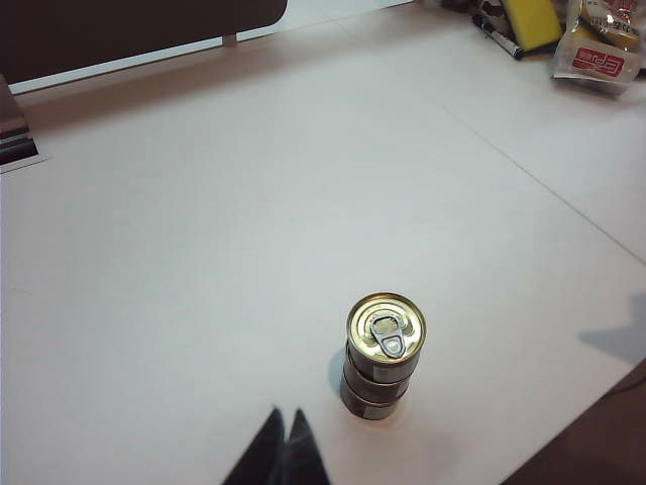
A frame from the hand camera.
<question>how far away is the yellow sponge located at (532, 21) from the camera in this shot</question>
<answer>778 mm</answer>
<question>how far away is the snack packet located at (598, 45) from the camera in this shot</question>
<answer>697 mm</answer>
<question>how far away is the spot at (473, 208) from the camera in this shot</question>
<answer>545 mm</answer>
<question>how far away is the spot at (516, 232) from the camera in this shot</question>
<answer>524 mm</answer>
